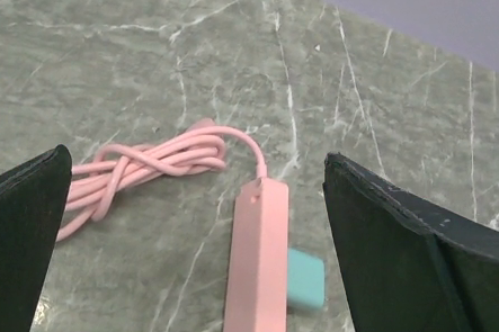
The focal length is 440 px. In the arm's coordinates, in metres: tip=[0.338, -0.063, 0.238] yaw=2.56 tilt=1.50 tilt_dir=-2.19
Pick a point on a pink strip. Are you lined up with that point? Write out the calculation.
Pink strip: at (254, 325)
Spot straight below the gripper: (88, 295)
Offset right in the picture: about 0.110 m
Offset up in the picture: about -0.020 m
Picture right, in the arm's axes = (cos(yaw), sin(yaw)) = (cos(2.56), sin(2.56)) = (-0.836, 0.549)
Picture up, in the arm's axes = (-sin(yaw), cos(yaw)) = (-0.549, -0.836)
Move = offset right * picture right + offset up * picture up = 0.110 * (-0.836, 0.549) + (-0.020) * (-0.549, -0.836) = (-0.081, 0.077) m
Target = tip + move = (0.338, -0.063) + (-0.081, 0.077) = (0.257, 0.014) m
Length of the move = sqrt((-0.081)^2 + 0.077^2) = 0.112 m
Lined up (within 0.02 m)? 0.112 >= 0.02, so no
